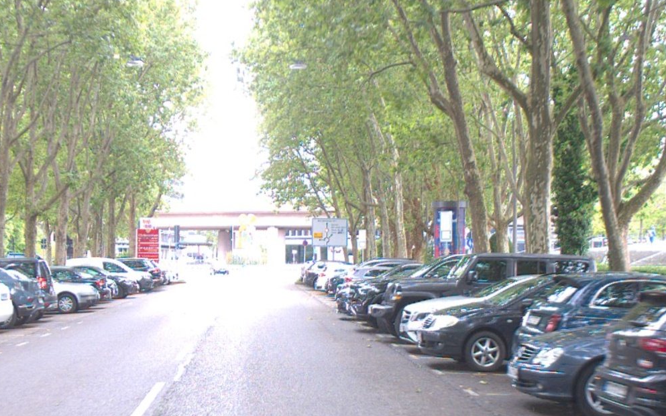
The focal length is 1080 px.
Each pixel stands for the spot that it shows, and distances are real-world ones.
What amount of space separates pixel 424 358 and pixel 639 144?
39.3m

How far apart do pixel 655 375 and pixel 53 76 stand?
152 feet

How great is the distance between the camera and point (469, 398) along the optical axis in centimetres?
1296

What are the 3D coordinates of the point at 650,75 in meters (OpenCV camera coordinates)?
(13.92, -5.53, 48.49)

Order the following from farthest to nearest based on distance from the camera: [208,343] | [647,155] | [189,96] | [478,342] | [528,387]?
[189,96] > [647,155] > [208,343] > [478,342] > [528,387]

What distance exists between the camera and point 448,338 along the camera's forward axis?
53.6 ft

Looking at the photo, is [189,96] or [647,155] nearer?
[647,155]

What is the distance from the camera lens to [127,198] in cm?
7935

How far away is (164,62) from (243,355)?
4627cm

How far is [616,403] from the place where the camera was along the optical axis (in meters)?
9.77

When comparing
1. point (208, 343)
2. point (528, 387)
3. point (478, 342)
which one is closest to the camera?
point (528, 387)

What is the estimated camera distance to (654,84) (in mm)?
54116

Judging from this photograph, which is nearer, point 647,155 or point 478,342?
point 478,342

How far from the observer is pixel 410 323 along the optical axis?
19.1 meters

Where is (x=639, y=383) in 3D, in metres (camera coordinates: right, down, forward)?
(2.59, 1.42, 9.20)

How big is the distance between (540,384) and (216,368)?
5727 millimetres

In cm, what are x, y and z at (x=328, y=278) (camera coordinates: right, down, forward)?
(-23, 321, 5145)

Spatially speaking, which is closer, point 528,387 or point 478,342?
point 528,387

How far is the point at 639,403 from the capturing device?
9189 millimetres

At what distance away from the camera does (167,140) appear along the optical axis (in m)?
78.3

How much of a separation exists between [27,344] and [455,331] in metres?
9.17

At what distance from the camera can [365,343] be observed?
2123 centimetres

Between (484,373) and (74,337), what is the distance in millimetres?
10319
